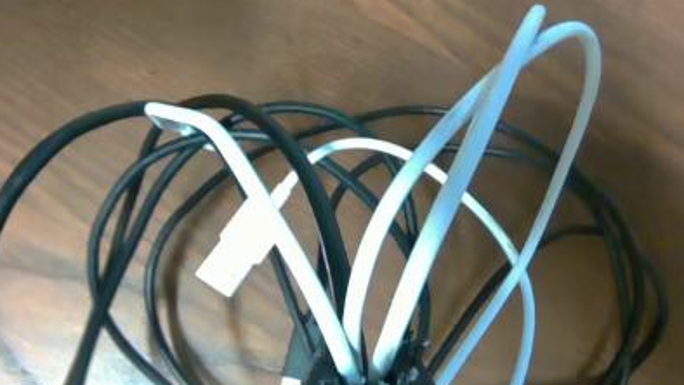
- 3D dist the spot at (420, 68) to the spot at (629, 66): 12.3 cm
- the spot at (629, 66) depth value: 32.1 cm
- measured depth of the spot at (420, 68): 31.0 cm
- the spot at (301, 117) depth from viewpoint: 29.8 cm
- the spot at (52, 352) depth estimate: 26.3 cm
